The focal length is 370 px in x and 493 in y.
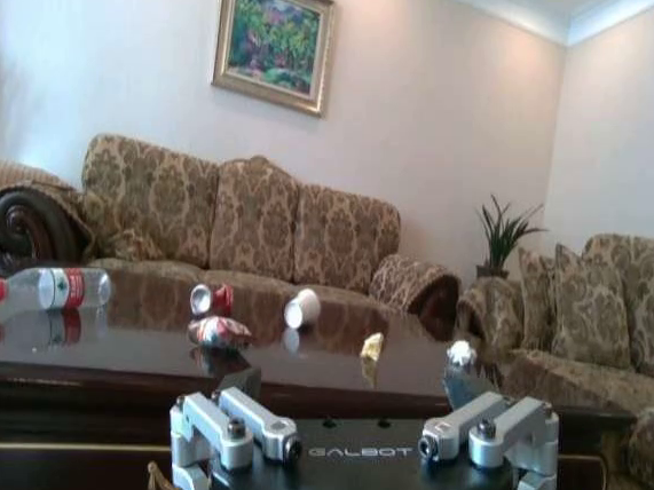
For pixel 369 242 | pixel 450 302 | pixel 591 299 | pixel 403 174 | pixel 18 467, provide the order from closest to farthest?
pixel 18 467 < pixel 591 299 < pixel 450 302 < pixel 369 242 < pixel 403 174

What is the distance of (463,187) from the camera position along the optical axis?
3314 mm

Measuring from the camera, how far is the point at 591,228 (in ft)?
10.11

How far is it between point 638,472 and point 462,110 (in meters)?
2.52

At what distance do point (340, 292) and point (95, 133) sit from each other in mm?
1854

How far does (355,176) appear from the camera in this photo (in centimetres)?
304.5

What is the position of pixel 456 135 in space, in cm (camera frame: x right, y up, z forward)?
(114.1, 72.3, 328.2)

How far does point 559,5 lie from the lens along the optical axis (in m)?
3.33

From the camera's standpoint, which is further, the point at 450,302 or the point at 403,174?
the point at 403,174

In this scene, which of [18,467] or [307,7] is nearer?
[18,467]

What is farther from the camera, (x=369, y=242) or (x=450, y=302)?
(x=369, y=242)

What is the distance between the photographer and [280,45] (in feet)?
9.31

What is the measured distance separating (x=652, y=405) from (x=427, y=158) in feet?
6.95

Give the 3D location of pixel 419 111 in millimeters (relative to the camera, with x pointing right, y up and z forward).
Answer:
(791, 851, 3178)

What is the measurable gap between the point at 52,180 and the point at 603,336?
9.938ft

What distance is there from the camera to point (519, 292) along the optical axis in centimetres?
196.1

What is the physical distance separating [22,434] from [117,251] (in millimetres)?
1428

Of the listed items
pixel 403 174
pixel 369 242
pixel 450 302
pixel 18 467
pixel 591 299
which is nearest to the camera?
pixel 18 467

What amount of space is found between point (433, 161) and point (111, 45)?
2532 mm

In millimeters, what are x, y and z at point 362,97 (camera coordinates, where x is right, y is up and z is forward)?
(290, 896, 3039)

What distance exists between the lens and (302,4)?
284.4 centimetres

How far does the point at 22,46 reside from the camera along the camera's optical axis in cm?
242.0

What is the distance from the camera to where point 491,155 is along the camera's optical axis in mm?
3387
